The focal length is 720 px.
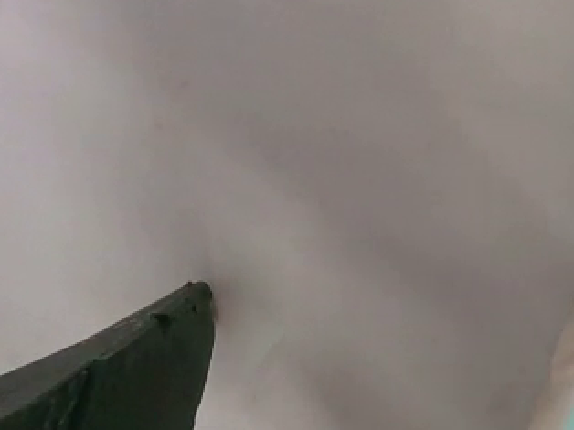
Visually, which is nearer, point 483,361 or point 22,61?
point 483,361

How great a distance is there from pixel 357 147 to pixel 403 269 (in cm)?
2.9

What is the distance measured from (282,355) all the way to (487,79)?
8.3cm

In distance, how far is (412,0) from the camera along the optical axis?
0.140 m

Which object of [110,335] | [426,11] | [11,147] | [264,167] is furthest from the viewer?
[11,147]

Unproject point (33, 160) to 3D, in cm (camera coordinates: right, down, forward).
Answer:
(-6.1, -1.3, 18.8)

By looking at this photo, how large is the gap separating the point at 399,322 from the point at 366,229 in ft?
0.077

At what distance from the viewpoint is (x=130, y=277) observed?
0.188 metres

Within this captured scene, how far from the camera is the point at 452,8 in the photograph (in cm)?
13.8

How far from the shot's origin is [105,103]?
0.175m

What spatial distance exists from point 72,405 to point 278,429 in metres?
0.098

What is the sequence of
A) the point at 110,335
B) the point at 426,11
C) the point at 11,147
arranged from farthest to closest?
1. the point at 11,147
2. the point at 426,11
3. the point at 110,335

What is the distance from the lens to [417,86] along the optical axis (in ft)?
0.476

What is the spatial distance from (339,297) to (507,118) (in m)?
0.057

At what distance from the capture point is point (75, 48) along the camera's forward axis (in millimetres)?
173

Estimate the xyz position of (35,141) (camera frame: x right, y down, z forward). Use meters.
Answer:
(-0.060, -0.018, 0.186)

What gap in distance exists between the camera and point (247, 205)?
0.554 ft

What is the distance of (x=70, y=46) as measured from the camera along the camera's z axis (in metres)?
0.174

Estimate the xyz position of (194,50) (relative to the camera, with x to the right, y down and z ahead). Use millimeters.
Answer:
(-20, -36, 162)

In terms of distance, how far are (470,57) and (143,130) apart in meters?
0.078

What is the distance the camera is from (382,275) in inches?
6.36

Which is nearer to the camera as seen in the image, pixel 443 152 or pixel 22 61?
pixel 443 152

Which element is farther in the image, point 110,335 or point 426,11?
point 426,11
